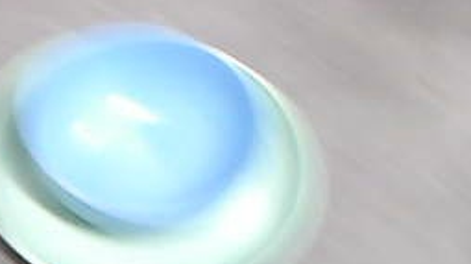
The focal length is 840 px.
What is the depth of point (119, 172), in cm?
50.4
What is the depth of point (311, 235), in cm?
51.2
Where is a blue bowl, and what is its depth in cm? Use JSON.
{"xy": [135, 120], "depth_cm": 52.9}
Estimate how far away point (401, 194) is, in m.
0.542
